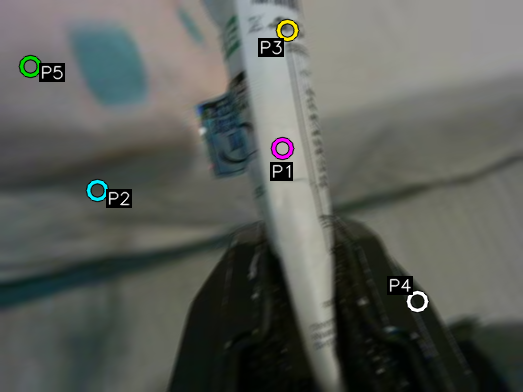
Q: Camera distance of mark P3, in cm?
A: 6.7 cm.
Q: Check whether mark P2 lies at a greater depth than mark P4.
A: Yes.
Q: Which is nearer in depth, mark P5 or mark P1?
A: Mark P1.
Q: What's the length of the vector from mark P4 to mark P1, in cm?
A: 3.8 cm.
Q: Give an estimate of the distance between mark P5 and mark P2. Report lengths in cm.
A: 12.7 cm.
